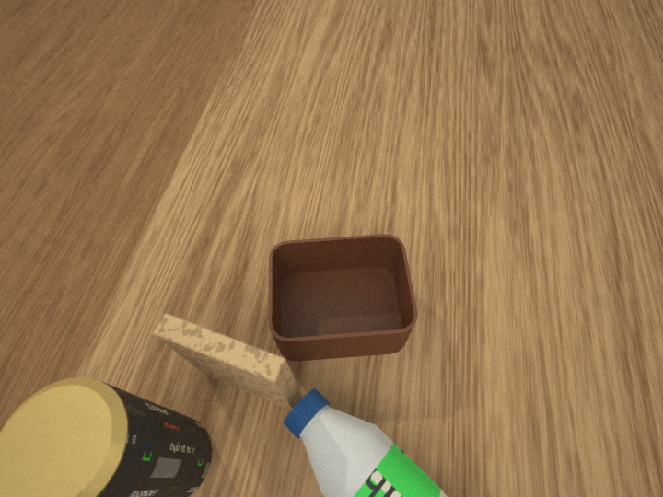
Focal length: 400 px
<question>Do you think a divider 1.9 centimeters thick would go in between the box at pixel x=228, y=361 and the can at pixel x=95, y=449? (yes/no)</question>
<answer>yes</answer>
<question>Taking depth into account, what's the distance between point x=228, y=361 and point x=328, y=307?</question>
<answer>12.8 centimeters</answer>
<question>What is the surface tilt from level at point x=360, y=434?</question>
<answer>39 degrees</answer>
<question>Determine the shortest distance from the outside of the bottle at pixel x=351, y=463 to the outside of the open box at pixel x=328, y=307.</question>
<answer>2.6 centimeters</answer>
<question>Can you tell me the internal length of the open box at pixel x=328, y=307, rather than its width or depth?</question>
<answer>9.6 centimeters</answer>
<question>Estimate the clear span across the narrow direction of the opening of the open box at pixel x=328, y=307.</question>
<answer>7.2 centimeters</answer>
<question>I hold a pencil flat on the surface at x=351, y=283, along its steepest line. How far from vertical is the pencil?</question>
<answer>90 degrees</answer>
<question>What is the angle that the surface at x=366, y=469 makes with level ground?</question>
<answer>3 degrees</answer>
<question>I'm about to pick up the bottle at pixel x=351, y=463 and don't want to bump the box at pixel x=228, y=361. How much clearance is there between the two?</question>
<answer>0.5 centimeters</answer>
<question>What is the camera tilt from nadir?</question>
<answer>30 degrees</answer>
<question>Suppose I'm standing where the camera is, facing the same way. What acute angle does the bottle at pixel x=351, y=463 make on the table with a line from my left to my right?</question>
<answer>44 degrees</answer>
